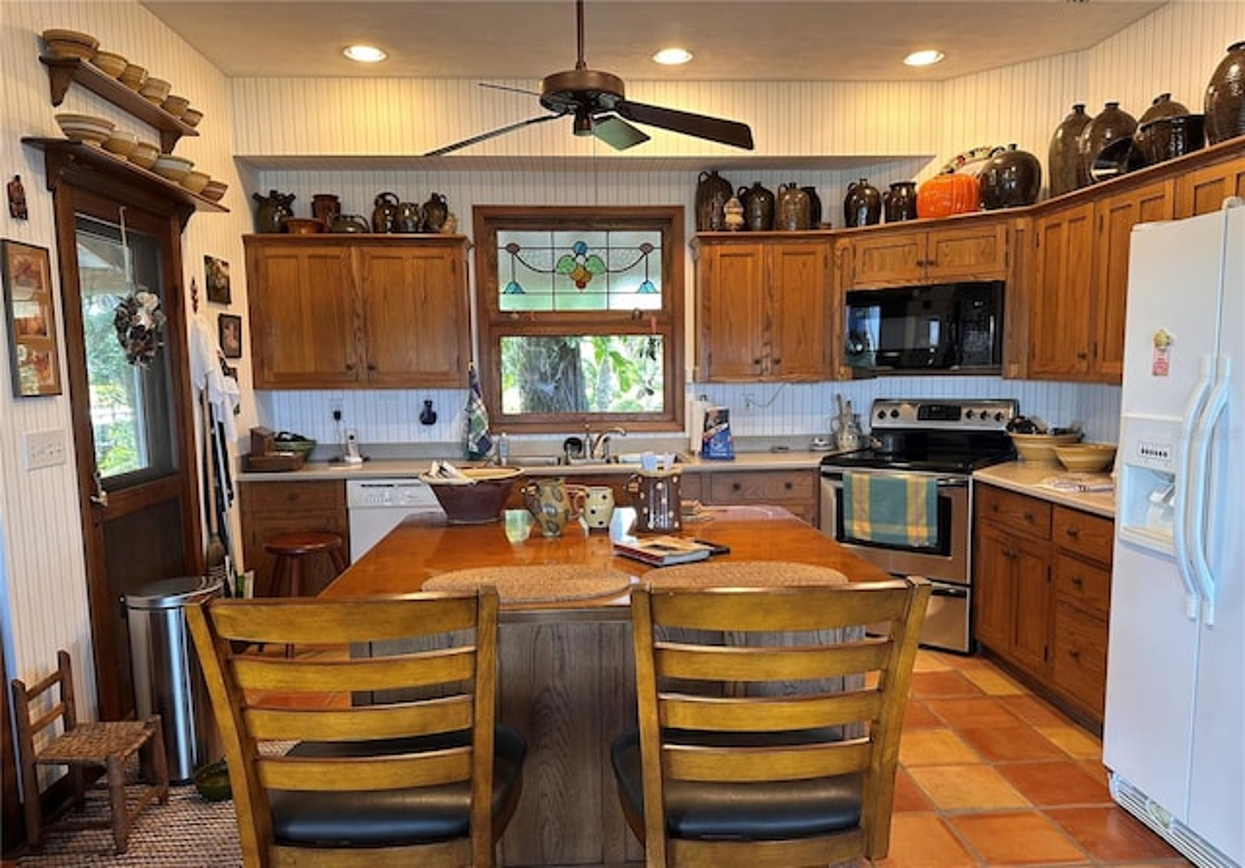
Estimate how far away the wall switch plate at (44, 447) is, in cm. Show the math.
Edge pixels: (23, 450), (65, 450)
True size ≈ 13.4 cm
Size in pixels = 65 - 23 = 42 px
Focal length ≈ 780 px
Distance = focal length · true size / size in pixels = 780 · 13.4 / 42 = 248.9 cm
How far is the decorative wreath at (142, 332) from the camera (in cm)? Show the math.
Edge pixels: (139, 289), (139, 367)
True size ≈ 29.2 cm
Size in pixels = 367 - 289 = 78 px
Distance = focal length · true size / size in pixels = 780 · 29.2 / 78 = 292.0 cm
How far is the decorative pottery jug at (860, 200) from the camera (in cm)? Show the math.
Edge pixels: (863, 178), (863, 227)
True size ≈ 26.7 cm
Size in pixels = 227 - 178 = 49 px
Distance = focal length · true size / size in pixels = 780 · 26.7 / 49 = 425.0 cm
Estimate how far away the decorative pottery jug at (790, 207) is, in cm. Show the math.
Edge pixels: (792, 183), (792, 231)
True size ≈ 26.9 cm
Size in pixels = 231 - 183 = 48 px
Distance = focal length · true size / size in pixels = 780 · 26.9 / 48 = 437.1 cm
